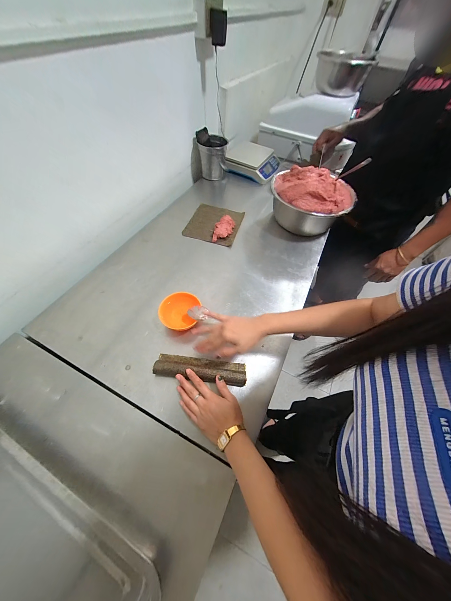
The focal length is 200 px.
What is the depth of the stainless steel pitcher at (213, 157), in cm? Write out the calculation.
Edges: (205, 126), (214, 181)
Real size ≈ 23.8 cm
Apparent size = √((214 - 205)² + (181 - 126)²) = 56 px
Depth = focal length × real size / apparent size = 200 × 23.8 / 56 = 85.0 cm
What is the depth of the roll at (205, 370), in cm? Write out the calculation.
Edges: (154, 363), (246, 376)
Real size ≈ 21.1 cm
Apparent size = √((246 - 154)² + (376 - 363)²) = 93 px
Depth = focal length × real size / apparent size = 200 × 21.1 / 93 = 45.4 cm
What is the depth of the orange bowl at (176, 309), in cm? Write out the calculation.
Edges: (158, 306), (200, 305)
Real size ≈ 10.7 cm
Apparent size = √((200 - 158)² + (306 - 305)²) = 42 px
Depth = focal length × real size / apparent size = 200 × 10.7 / 42 = 51.0 cm
